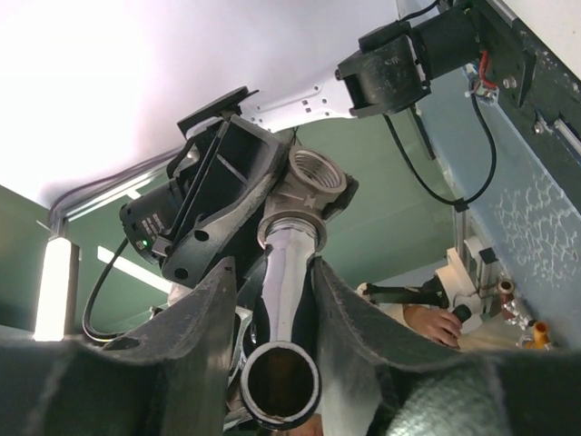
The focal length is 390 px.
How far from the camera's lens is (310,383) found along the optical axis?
0.10m

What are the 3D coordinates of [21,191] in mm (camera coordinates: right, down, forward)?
(-643, -64, 907)

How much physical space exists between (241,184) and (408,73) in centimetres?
29.7

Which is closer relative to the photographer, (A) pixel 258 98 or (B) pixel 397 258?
(A) pixel 258 98

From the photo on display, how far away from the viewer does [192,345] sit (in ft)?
0.23

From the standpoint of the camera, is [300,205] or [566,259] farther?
[566,259]

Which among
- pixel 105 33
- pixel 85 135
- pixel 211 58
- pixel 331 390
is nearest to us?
pixel 331 390

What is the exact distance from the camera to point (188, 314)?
89 millimetres

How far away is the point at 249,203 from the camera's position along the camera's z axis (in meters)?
0.17

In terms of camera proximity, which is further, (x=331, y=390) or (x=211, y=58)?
(x=211, y=58)

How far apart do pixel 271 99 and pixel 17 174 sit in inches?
26.92

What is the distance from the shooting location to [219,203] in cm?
21.6

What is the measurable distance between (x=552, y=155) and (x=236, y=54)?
1.864 feet

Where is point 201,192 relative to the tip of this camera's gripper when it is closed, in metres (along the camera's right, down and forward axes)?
(-0.043, -0.031, 0.066)

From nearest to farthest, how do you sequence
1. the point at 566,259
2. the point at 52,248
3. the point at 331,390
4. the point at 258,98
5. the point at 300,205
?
the point at 331,390, the point at 300,205, the point at 566,259, the point at 258,98, the point at 52,248

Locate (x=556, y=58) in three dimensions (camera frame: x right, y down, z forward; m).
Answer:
(0.220, -0.132, 0.327)

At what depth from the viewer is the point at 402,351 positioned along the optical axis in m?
0.07

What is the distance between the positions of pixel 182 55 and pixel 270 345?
0.73 meters

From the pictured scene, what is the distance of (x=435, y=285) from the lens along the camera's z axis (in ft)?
3.54

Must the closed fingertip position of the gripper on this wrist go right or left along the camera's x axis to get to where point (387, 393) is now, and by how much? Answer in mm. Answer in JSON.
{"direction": "right", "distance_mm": 19}

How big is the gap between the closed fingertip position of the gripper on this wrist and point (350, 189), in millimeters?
42

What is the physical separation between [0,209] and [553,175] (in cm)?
160.6

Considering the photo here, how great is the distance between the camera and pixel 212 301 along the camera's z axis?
0.319 feet

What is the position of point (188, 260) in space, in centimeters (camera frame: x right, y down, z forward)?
(-5.6, 2.3, 21.4)

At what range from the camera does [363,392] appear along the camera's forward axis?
63 mm

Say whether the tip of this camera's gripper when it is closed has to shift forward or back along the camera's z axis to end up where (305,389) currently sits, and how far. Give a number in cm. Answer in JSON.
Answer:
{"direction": "back", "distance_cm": 4.7}

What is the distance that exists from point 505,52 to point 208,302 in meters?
0.41
